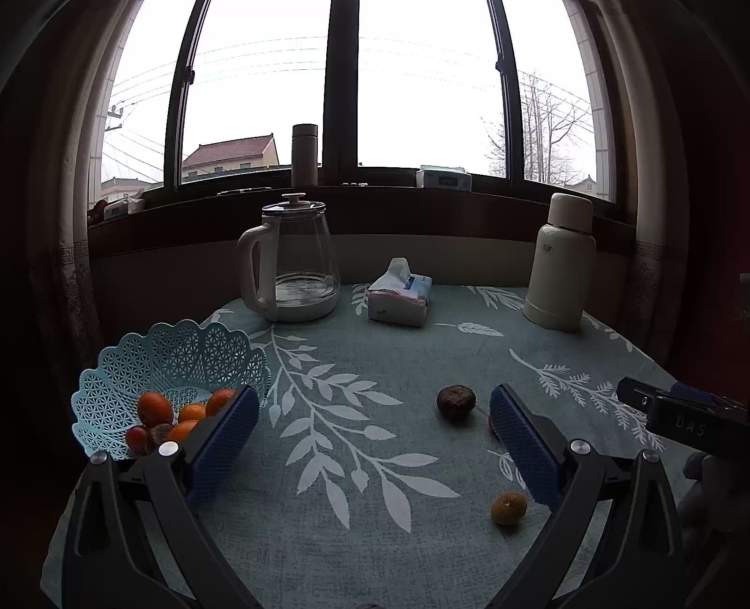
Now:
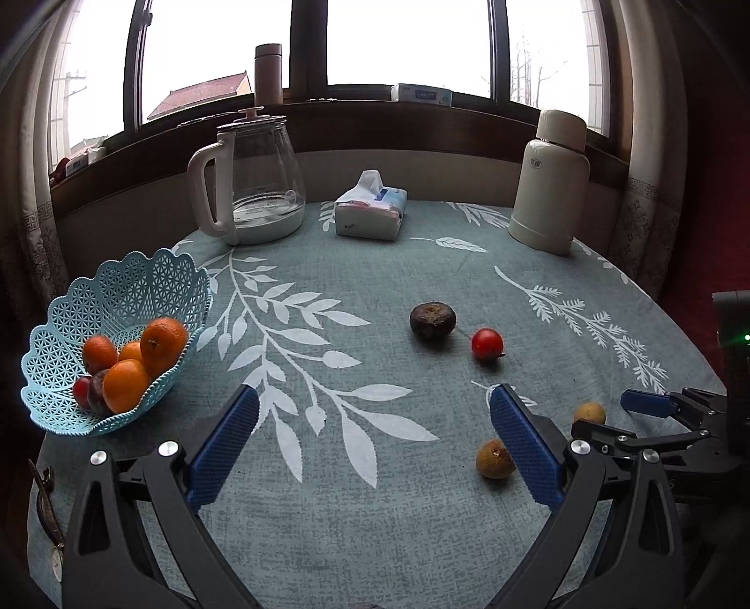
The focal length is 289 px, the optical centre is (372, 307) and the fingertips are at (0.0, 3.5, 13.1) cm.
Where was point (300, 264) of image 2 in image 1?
[339, 347]
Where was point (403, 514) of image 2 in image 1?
[432, 552]
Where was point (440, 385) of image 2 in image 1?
[462, 454]
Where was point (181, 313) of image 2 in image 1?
[233, 382]
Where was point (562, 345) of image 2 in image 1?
[567, 416]
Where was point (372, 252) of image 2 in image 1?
[402, 337]
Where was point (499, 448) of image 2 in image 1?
[509, 498]
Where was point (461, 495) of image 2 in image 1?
[478, 538]
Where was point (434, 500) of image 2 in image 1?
[457, 541]
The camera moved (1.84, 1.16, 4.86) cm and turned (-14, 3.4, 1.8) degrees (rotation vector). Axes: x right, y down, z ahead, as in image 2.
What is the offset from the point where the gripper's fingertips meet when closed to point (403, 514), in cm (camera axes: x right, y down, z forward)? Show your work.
Same point in image 1: (432, 552)
Lens distortion: too large to triangulate
Depth ≈ 12.7 cm
Right of the camera ≈ 1.7 cm
Down from the camera ≈ 11.3 cm
From the fingertips = (right, down, depth) - fingertips = (1.7, 11.3, 12.7) - (0.0, 3.5, 13.1) = (1.7, 7.8, -0.4) cm
Would the fingertips close on that exact spot? no
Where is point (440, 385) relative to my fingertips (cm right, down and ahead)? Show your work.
Same point in image 1: (462, 454)
Lens distortion: too large to triangulate
Depth ≈ 20.5 cm
Right of the camera ≈ 5.1 cm
Down from the camera ≈ 5.8 cm
From the fingertips = (right, down, depth) - fingertips = (5.1, 5.8, 20.5) - (0.0, 3.5, 13.1) = (5.1, 2.3, 7.4) cm
Would the fingertips close on that exact spot? no
